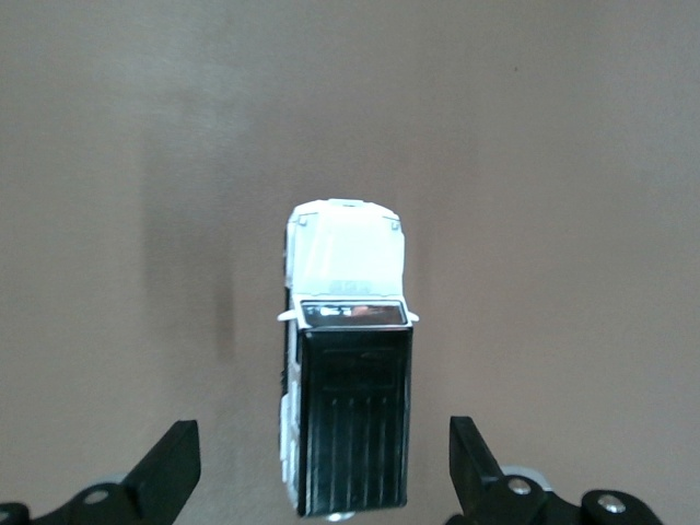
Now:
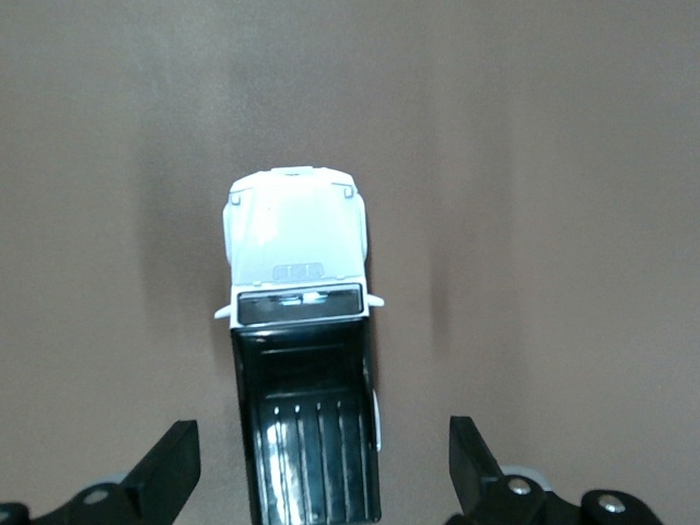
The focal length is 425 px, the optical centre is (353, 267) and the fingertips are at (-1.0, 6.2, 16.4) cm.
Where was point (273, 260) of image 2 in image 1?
[331, 276]
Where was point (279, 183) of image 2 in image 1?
[339, 211]
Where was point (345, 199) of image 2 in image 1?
[392, 230]
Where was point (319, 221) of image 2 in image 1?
[370, 246]
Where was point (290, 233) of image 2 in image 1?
[346, 254]
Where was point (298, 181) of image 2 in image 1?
[354, 211]
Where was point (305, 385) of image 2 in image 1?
[359, 381]
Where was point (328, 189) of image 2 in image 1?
[380, 221]
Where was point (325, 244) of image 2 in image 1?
[373, 266]
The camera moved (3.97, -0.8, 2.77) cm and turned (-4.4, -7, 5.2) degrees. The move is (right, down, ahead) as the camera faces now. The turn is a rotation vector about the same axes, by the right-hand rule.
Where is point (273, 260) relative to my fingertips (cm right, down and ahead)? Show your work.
Match in image 1: (331, 276)
Lens distortion: small
Corrected for the turn = (331, 276) rotated by (4.4, 7, -5.2) degrees = (382, 243)
Disparity in x = 382 - 273 = 109 px
Pixels from centre = 382 - 353 = 29 px
Depth = (focal length * move right - pixels from centre * move ahead) / disparity = (425 * 3.97 - 29 * 2.77) / 109 = (1687.25 - 80.33) / 109 = 1606.92 / 109 = 14.7 cm
Right of the camera = (x - centre x) * depth / focal length = (273 - 353) * 14.7 / 425 = -2.8 cm
Down from the camera = (y - centre y) * depth / focal length = (260 - 267) * 14.7 / 425 = -0.2 cm
Offset = (right, down, depth) - fingertips = (-2.8, -0.2, 14.7) - (-1.0, 6.2, 16.4) = (-1.8, -6.4, -1.7) cm
Is that point where the fingertips would close? no
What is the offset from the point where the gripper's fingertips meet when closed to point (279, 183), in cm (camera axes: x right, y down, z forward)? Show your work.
Match in image 1: (339, 211)
Lens distortion: small
Corrected for the turn = (339, 211) rotated by (4.4, 7, -5.2) degrees = (385, 176)
Disparity in x = 385 - 279 = 106 px
Pixels from centre = 385 - 353 = 32 px
Depth = (focal length * move right - pixels from centre * move ahead) / disparity = (425 * 3.97 - 32 * 2.77) / 106 = (1687.25 - 88.64) / 106 = 1598.61 / 106 = 15.1 cm
Right of the camera = (x - centre x) * depth / focal length = (279 - 353) * 15.1 / 425 = -2.6 cm
Down from the camera = (y - centre y) * depth / focal length = (183 - 267) * 15.1 / 425 = -3.0 cm
Offset = (right, down, depth) - fingertips = (-2.6, -3.0, 15.1) - (-1.0, 6.2, 16.4) = (-1.6, -9.2, -1.3) cm
Is that point where the fingertips would close? no
